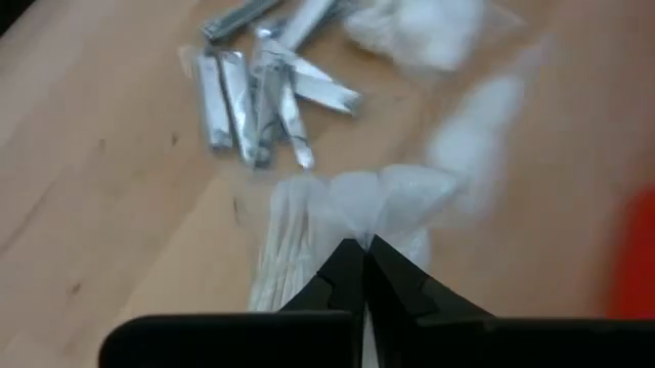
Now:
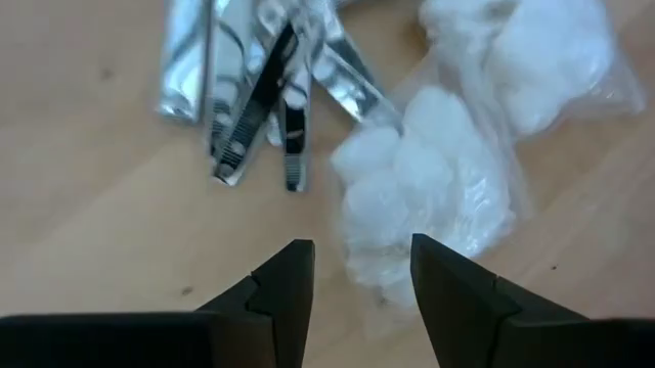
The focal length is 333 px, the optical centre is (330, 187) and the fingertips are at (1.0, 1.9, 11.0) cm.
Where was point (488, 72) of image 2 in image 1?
[401, 45]
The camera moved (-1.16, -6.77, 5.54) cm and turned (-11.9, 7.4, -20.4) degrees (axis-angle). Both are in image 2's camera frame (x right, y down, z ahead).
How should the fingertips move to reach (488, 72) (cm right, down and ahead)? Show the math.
Same point in image 1: (401, 45)
Lens distortion: small
Corrected for the turn = (401, 45) rotated by (11.9, -7.4, 20.4) degrees = (424, -8)
Parallax in y = -8 - 72 = -80 px
Pixels from centre = -8 - 187 = -195 px
Depth = (focal length · move down - pixels from centre · move ahead) / parallax = (333 · (-6.77) - (-195) · 5.54) / (-80) = (-2254.41 - (-1080.3)) / (-80) = -1174.11 / (-80) = 14.7 cm
Right of the camera = (x - centre x) · depth / focal length = (488 - 330) · 14.7 / 333 = 7.0 cm
Down from the camera = (y - centre y) · depth / focal length = (72 - 187) · 14.7 / 333 = -5.1 cm
From the fingertips = (right, down, depth) - fingertips = (7.0, -5.1, 14.7) - (1.0, 1.9, 11.0) = (6.0, -7.0, 3.7) cm
Between the fingers? no
